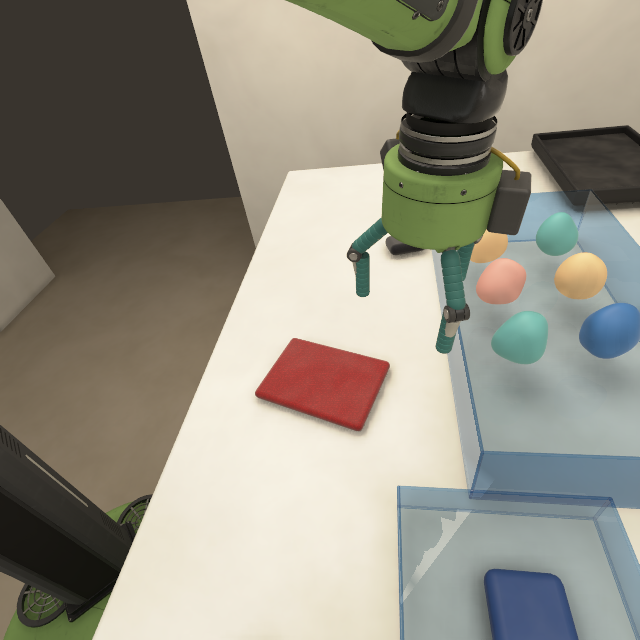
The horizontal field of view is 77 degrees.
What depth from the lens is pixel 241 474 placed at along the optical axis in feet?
1.478

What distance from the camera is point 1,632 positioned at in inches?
42.27

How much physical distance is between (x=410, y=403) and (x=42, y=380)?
1853 mm

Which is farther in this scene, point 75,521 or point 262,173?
point 262,173

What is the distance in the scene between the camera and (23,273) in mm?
2211

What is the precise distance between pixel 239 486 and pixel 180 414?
3.905ft

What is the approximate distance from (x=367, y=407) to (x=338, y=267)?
0.312 m

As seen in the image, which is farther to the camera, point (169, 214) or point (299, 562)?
point (169, 214)

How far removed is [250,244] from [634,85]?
182.3cm

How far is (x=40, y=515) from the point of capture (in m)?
0.690

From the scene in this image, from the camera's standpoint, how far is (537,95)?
1.307 meters

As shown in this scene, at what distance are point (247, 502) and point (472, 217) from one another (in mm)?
353

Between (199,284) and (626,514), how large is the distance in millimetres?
2046

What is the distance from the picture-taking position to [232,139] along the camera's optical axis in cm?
152.0

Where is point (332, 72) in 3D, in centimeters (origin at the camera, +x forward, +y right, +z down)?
(133.1, 4.1, -81.9)

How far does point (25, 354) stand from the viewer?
1917 millimetres

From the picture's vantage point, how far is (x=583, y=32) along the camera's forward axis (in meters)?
1.185

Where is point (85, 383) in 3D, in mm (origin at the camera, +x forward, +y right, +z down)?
(1720, -1003, 272)

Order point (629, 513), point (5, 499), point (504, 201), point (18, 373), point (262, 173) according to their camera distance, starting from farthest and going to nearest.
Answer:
point (18, 373) > point (262, 173) > point (5, 499) > point (629, 513) > point (504, 201)

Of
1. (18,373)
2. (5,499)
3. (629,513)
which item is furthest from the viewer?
(18,373)

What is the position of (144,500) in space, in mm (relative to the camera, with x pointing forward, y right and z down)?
(1039, -453, 466)

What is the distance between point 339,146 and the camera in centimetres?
149.1
